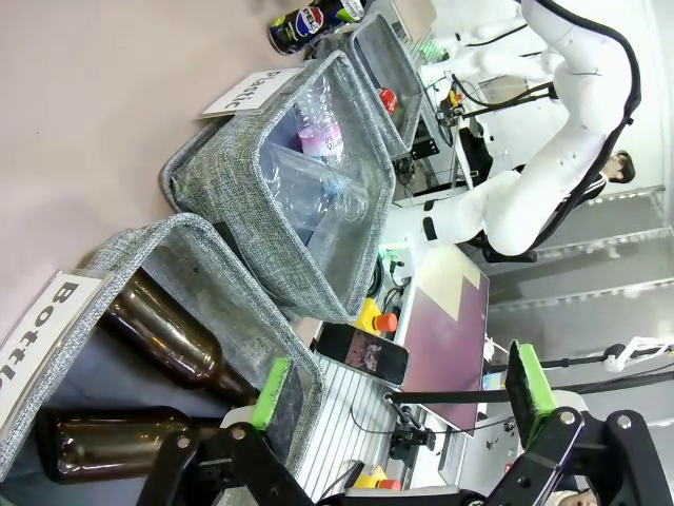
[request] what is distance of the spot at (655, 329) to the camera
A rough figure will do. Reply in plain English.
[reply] The camera is separated from the spot at (655, 329) by 79 inches.
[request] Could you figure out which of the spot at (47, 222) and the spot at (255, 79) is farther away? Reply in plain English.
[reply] Of the spot at (47, 222) and the spot at (255, 79), the more remote from the camera is the spot at (255, 79).
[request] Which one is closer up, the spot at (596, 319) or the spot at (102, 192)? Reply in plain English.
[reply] The nearer to the camera, of the spot at (596, 319) and the spot at (102, 192), is the spot at (102, 192).
